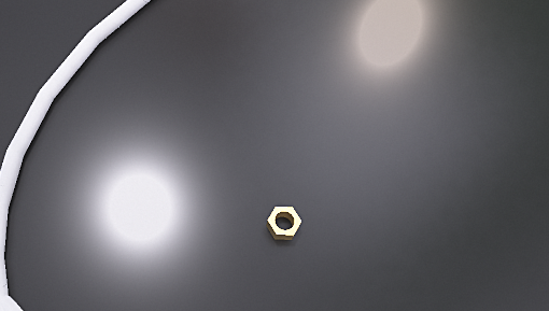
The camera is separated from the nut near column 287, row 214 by 19.5 centimeters.
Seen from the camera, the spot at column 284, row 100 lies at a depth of 21.9 centimeters.
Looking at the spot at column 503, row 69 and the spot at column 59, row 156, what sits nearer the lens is the spot at column 59, row 156.
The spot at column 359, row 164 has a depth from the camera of 21.1 centimeters.
